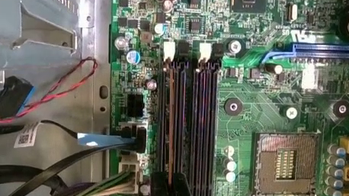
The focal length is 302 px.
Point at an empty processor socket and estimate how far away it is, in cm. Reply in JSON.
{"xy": [287, 163], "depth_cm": 20.2}
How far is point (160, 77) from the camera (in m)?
0.190
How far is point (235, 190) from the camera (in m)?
0.202
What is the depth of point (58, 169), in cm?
15.6
